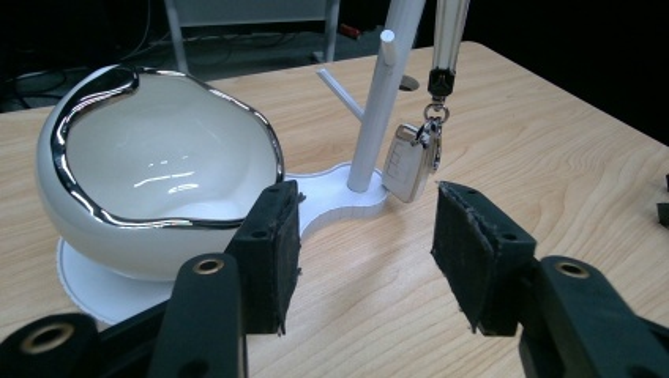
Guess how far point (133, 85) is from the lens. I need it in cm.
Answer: about 18.1 cm
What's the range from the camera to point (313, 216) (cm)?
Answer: about 28.1 cm
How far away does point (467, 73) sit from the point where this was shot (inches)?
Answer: about 21.2 in
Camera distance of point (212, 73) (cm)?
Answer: about 165.4 cm
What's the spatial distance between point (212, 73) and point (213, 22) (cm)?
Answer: about 24.5 cm
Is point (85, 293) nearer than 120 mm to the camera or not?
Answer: no
